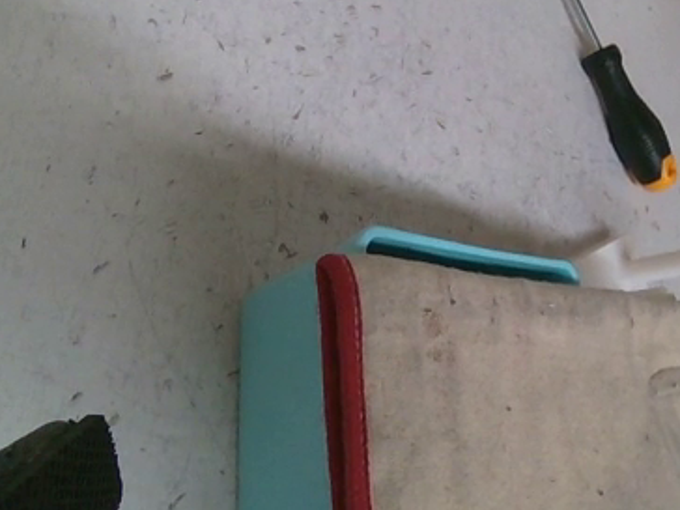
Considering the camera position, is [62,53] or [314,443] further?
[62,53]

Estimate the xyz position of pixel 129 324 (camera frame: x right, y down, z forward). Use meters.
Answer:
(-0.064, 0.021, 0.234)

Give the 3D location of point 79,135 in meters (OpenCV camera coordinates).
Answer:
(-0.081, -0.038, 0.234)

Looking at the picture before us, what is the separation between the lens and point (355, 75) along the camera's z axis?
12.46 inches

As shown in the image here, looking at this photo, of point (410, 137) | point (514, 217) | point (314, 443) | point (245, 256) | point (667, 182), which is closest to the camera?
point (314, 443)

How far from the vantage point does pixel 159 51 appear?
10.14 inches

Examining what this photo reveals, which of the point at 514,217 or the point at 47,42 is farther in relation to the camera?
the point at 514,217

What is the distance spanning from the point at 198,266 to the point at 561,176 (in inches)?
9.35

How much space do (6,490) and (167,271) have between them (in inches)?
6.68

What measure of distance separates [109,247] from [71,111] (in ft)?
0.14

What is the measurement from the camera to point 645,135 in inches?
17.06

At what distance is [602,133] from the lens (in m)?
0.45

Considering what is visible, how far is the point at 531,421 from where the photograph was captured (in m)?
0.21

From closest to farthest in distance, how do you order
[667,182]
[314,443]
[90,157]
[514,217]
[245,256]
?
[314,443], [90,157], [245,256], [514,217], [667,182]

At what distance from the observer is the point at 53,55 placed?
0.766 feet

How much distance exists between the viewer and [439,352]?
0.636 ft

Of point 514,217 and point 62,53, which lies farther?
point 514,217

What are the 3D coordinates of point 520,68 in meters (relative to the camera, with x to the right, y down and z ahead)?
(0.102, -0.106, 0.399)

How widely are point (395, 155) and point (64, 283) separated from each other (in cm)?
15.4

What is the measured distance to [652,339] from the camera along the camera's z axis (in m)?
0.27

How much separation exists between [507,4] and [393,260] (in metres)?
0.27

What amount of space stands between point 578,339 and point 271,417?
10.1cm

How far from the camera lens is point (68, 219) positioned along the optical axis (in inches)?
8.97
